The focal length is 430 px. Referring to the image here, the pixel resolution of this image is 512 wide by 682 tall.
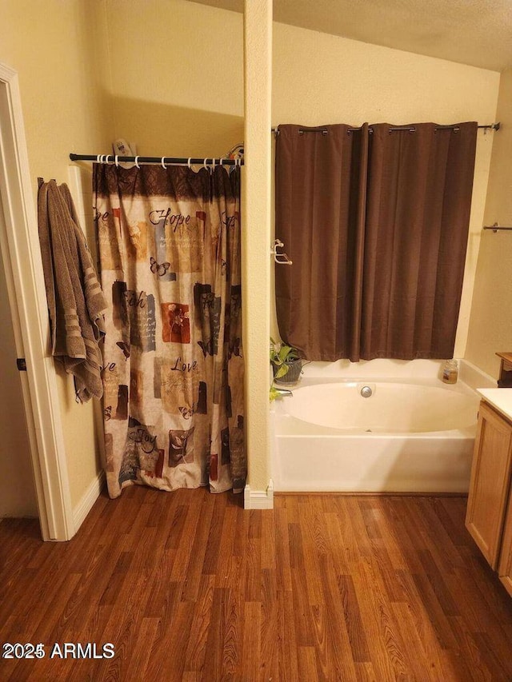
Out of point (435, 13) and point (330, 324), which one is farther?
point (330, 324)

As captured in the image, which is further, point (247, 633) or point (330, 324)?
point (330, 324)

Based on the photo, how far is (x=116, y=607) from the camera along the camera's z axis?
172 cm

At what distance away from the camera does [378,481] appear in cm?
242

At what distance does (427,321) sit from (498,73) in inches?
61.8

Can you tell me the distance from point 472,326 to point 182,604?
2460 millimetres

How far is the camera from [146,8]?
255cm

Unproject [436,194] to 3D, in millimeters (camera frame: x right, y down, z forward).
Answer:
(1136, -922, 2691)

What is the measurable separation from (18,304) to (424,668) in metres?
2.06

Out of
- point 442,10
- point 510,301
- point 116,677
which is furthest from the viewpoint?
point 510,301

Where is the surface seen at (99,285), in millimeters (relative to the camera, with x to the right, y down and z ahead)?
(-750, -268, 2049)

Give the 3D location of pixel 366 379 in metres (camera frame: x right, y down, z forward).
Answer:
(0.79, 0.27, 3.06)

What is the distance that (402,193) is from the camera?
106 inches

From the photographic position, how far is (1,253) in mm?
1912

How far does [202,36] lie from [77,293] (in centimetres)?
182

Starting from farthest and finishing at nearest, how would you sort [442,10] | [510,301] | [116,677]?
[510,301] > [442,10] > [116,677]

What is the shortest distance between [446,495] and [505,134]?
2174 mm

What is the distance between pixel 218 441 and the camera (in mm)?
2408

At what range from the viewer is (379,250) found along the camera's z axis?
2.78m

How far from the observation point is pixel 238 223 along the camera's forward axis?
219 cm

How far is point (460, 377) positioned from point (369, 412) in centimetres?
69

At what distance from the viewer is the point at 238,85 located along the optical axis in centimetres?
265

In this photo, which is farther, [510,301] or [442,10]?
[510,301]
